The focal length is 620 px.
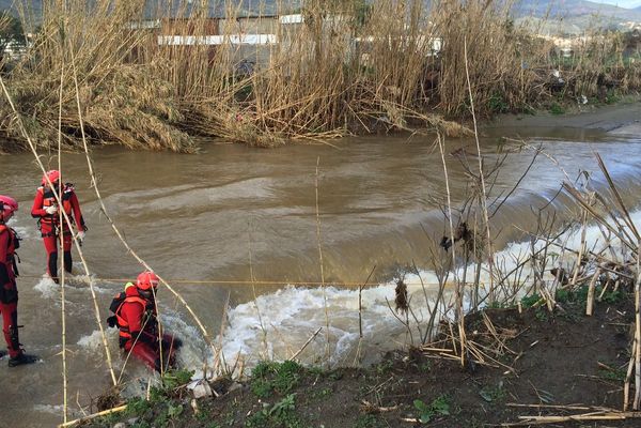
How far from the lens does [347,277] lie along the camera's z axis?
635 cm

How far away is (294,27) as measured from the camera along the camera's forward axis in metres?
12.2

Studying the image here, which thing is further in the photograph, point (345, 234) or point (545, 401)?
point (345, 234)

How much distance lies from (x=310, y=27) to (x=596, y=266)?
31.8 ft

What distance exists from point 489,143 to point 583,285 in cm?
992

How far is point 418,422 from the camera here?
262 cm

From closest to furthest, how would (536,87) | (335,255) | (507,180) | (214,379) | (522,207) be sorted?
(214,379) → (335,255) → (522,207) → (507,180) → (536,87)

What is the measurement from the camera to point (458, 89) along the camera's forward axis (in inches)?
567

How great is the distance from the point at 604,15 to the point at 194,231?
1731 centimetres

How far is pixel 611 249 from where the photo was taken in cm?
375

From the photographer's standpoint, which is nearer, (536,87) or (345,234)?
(345,234)

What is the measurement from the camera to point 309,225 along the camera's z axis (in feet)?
24.2

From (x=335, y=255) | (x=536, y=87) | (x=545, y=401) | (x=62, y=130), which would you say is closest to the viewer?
(x=545, y=401)

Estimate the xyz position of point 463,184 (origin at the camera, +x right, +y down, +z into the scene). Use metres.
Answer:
(2.17, -0.45, 9.37)

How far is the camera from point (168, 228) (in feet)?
24.0

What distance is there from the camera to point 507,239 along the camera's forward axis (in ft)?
24.5

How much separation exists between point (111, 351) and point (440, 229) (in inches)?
162

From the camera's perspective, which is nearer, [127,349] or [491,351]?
[491,351]

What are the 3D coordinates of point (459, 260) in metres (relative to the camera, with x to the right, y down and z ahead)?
(1.58, 0.53, 6.99)

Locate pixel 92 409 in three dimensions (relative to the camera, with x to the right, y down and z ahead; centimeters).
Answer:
(-138, 118, 372)

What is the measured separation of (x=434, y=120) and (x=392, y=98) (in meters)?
1.33

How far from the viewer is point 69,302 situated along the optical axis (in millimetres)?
5355

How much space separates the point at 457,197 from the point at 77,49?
291 inches
